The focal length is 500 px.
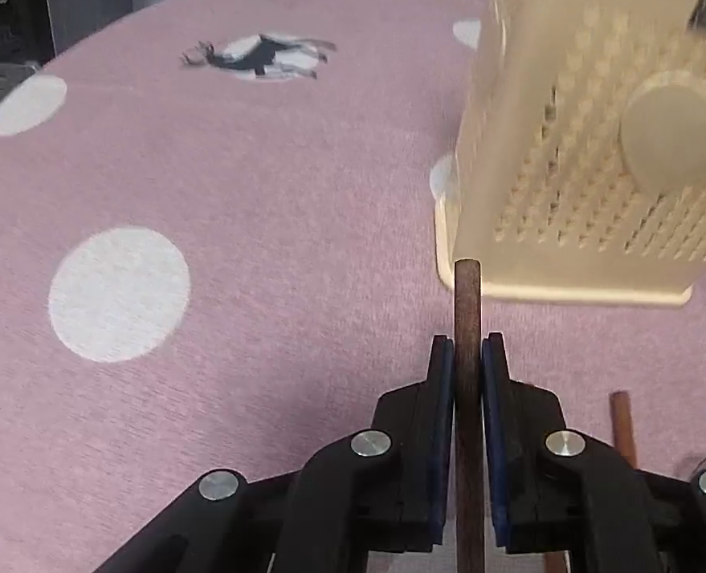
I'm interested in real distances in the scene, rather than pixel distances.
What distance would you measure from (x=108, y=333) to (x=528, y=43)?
186 millimetres

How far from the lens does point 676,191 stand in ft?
0.49

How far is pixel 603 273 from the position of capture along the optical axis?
0.633 ft

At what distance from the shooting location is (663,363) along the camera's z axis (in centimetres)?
18.8

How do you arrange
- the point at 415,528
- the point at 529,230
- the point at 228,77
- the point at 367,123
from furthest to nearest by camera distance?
the point at 228,77, the point at 367,123, the point at 529,230, the point at 415,528

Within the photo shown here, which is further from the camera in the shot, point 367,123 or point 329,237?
point 367,123

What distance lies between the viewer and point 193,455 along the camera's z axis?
162 mm

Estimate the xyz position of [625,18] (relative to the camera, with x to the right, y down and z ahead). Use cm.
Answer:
(6.9, -7.0, 10.1)

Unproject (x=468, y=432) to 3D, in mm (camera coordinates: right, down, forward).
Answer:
(26, 35, 113)

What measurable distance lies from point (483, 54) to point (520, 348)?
118mm

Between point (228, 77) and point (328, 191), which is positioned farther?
point (228, 77)

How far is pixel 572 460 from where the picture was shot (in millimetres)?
71

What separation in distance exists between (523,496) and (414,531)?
0.059 ft

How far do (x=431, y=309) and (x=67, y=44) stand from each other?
787 millimetres

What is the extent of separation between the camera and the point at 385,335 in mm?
195

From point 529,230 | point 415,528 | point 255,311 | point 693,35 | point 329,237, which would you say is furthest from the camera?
point 329,237

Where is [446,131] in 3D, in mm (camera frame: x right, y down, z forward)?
(54, -92, 277)

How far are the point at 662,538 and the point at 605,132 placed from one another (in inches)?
4.69

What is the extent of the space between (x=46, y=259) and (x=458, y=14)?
384 millimetres

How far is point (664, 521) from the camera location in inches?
2.34

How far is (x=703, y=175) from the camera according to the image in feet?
0.46

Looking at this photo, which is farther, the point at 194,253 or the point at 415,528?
the point at 194,253

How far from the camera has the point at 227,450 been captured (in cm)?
16.4
